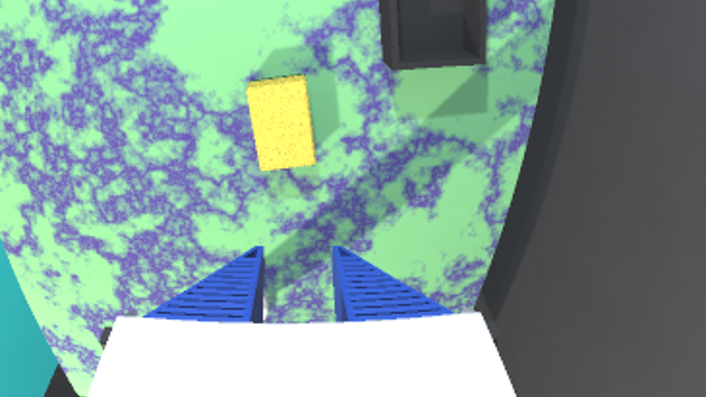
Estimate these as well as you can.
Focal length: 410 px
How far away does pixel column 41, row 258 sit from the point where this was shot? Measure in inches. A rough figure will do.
18 in
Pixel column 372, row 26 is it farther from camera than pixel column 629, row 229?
no
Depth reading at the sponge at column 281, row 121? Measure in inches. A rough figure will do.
15 in
